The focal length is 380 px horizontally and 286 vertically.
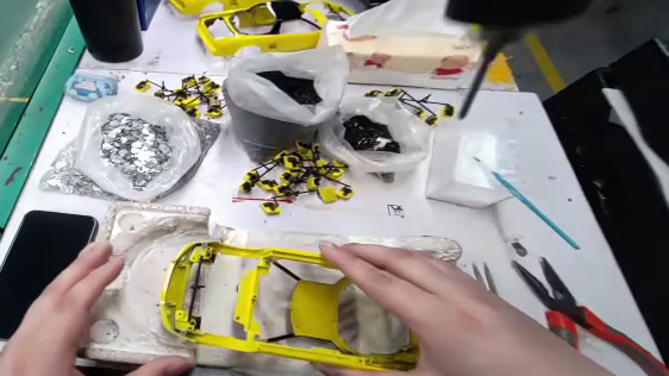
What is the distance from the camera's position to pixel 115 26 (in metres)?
0.424

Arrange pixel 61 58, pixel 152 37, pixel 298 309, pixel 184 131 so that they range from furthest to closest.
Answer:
1. pixel 152 37
2. pixel 61 58
3. pixel 184 131
4. pixel 298 309

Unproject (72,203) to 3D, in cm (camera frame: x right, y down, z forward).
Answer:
(-25.8, 2.0, 32.5)

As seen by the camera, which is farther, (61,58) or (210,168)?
(61,58)

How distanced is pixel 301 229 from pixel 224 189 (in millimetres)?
98

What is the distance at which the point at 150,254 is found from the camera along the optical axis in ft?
0.945

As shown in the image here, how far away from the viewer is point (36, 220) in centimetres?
29.9

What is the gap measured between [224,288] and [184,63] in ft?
1.357

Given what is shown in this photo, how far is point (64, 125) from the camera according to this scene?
0.376 metres

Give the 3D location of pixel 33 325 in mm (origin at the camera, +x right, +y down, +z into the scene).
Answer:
(-174, 112, 178)

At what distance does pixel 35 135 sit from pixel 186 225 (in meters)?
0.262

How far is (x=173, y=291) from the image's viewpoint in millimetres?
249

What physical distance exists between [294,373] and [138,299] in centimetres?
14.9

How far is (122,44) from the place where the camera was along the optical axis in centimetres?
45.4

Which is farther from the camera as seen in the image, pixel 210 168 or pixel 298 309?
pixel 210 168

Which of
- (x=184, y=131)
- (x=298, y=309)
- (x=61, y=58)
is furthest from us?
(x=61, y=58)

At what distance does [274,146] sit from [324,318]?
236mm

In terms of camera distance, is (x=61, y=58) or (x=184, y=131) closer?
(x=184, y=131)

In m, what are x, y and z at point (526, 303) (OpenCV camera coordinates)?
(0.166, 0.143, 0.433)

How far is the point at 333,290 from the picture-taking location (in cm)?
33.8

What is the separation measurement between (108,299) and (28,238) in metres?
0.140

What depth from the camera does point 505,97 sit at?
60.8cm

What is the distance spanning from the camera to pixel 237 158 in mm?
425
